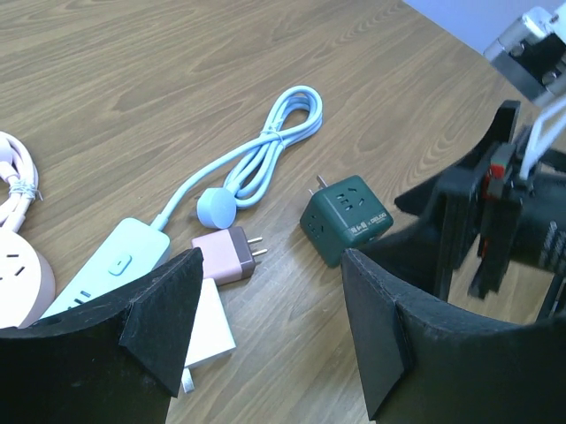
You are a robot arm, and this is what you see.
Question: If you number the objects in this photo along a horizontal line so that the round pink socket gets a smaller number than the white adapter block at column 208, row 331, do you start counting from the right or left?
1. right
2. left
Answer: 2

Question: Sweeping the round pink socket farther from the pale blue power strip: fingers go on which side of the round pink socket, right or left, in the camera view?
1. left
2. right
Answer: 2

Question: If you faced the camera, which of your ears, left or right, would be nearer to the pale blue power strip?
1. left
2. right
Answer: 2

